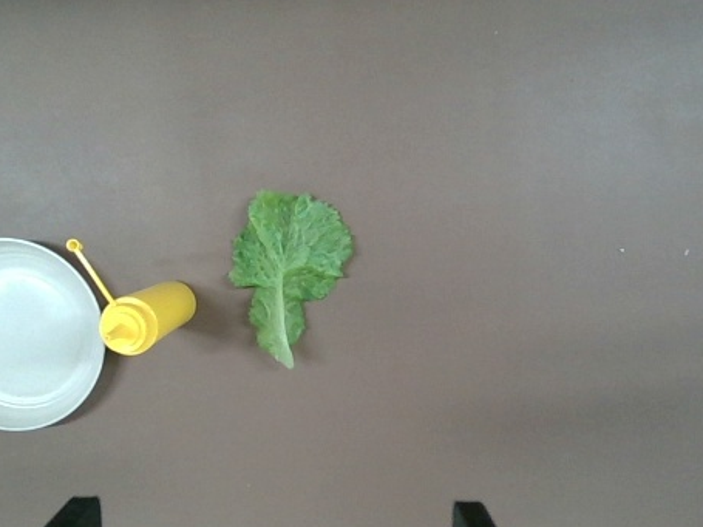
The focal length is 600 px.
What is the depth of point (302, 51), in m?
0.585
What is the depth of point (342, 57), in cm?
58.4
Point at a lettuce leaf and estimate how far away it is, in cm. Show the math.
Position in the image: (292, 249)
Edge pixels: (251, 322), (317, 200)
Size in the image = √((317 − 251)² + (322 − 200)²) = 139 px
Actual size ≈ 13.9 cm
Distance = focal length × actual size / size in the image = 600 × 13.9 / 139 = 60.0 cm
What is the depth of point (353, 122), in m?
0.591
